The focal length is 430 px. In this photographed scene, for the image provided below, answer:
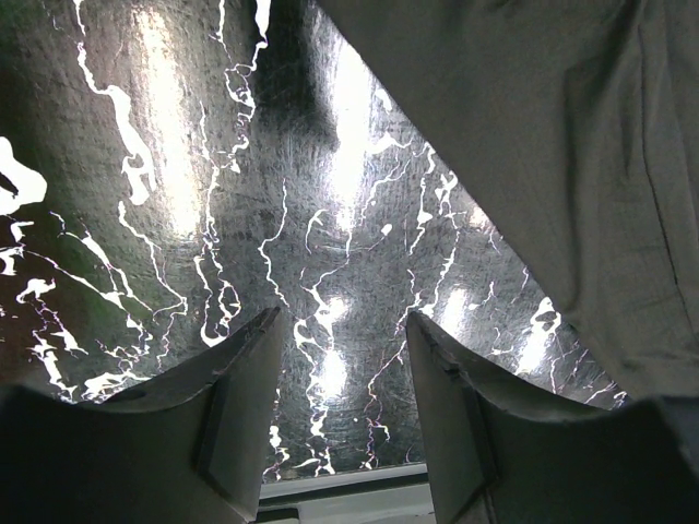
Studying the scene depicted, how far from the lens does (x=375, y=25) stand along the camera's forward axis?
6.59 inches

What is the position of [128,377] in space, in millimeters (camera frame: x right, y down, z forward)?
(-138, 69, 263)

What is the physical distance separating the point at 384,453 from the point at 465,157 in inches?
10.77

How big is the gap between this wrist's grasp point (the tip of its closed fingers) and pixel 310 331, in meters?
0.121

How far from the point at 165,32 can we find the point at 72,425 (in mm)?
162

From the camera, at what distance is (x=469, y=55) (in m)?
0.181

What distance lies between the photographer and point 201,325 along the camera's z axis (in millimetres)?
248

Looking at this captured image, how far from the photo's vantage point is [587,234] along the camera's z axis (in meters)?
0.256

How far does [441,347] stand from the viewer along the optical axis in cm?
11.1

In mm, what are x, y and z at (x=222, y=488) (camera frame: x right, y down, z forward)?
(-24, 42, 80)

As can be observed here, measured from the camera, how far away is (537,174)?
22.5 cm

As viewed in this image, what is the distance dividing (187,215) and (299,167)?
5.9cm

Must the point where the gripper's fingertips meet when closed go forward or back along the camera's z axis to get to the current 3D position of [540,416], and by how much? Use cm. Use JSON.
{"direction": "back", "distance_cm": 8.0}

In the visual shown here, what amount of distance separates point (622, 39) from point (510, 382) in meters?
0.181

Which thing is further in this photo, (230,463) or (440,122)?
(440,122)

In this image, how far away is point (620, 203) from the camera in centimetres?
24.6

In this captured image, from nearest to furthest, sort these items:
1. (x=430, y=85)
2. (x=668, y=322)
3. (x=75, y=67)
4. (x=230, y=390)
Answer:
1. (x=230, y=390)
2. (x=75, y=67)
3. (x=430, y=85)
4. (x=668, y=322)

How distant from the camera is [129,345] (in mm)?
247

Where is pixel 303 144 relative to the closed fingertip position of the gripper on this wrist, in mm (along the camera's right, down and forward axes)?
(-20, -74, 44)

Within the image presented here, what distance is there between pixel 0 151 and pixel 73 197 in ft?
0.098

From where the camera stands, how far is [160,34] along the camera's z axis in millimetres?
158

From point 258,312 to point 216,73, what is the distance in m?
0.131

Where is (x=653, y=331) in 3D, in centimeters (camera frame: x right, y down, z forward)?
(23.9, 5.2, 33.2)

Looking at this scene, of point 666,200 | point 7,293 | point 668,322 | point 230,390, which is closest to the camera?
point 230,390

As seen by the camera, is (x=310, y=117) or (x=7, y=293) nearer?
(x=310, y=117)

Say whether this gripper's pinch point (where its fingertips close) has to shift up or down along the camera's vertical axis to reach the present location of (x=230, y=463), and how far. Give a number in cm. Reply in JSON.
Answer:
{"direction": "down", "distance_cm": 2.1}

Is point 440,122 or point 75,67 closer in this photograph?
point 75,67
